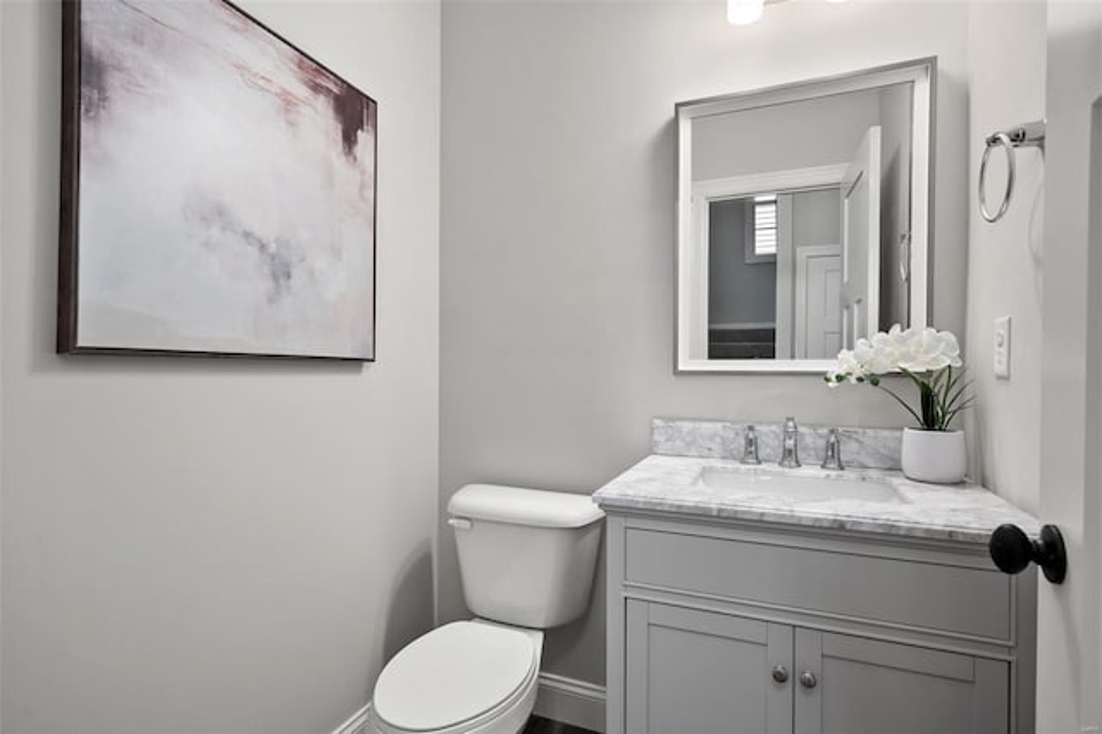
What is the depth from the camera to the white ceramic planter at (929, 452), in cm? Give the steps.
Edges: (900, 455), (966, 455)
Real span parallel to the image plane ~ 15.2 cm
Apparent span = 966 - 900 = 66 px
Focal length ~ 570 px
Distance from the camera = focal length * real span / apparent span = 570 * 15.2 / 66 = 131.3 cm
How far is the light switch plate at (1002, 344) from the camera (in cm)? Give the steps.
Edges: (1001, 316), (1001, 380)
Real span parallel to the image plane ~ 13.3 cm
Apparent span = 380 - 316 = 64 px
Distance from the camera = focal length * real span / apparent span = 570 * 13.3 / 64 = 118.5 cm
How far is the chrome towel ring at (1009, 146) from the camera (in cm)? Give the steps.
Edges: (1042, 120), (980, 217)
Real span parallel to the image plane ~ 17.4 cm
Apparent span = sqrt((1042 - 980)**2 + (217 - 120)**2) = 115 px
Distance from the camera = focal length * real span / apparent span = 570 * 17.4 / 115 = 86.2 cm
